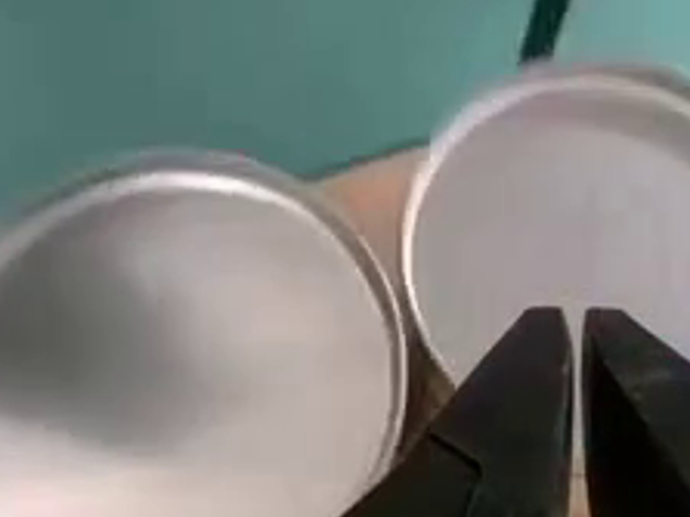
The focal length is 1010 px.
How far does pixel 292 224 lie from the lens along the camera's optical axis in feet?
0.474

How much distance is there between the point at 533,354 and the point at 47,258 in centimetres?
7.5

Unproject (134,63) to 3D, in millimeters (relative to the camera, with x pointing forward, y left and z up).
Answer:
(324, 64, 61)

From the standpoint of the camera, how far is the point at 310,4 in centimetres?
33.0

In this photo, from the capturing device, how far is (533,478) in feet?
0.226

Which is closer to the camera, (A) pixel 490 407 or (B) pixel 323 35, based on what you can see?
(A) pixel 490 407

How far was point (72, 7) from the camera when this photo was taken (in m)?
0.331

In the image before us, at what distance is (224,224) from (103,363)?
0.024m

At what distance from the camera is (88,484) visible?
0.136 meters

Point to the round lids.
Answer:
(617, 230)

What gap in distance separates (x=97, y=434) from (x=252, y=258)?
30 mm

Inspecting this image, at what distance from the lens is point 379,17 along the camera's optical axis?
1.076ft

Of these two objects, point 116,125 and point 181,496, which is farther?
point 116,125

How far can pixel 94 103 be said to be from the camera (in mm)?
319

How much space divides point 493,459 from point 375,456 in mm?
64

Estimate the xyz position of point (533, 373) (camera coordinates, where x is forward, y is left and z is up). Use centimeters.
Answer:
(8.7, -1.6, -1.0)

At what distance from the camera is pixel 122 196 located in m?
0.142

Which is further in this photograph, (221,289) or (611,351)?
(221,289)
